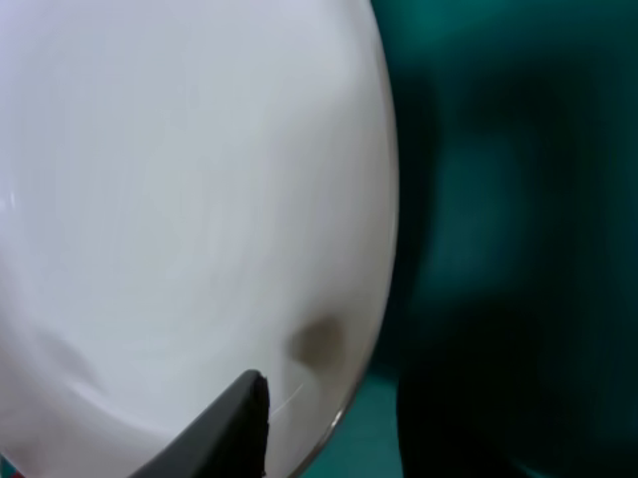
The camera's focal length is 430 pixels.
Please report the distance between the lens and the plate at (150, 199). Measure in inches. -> 4.8 inches.
does the surface at (134, 275) sit further than 10 inches away from the lens
True or false? -> False.
From where this photo was taken, how far away is the surface at (101, 448)? Measure in inches. -> 5.1 inches.
Compute the norm of the vector from the surface at (231, 276) to the plate at (150, 199). Measure in inches. -> 1.3 inches.
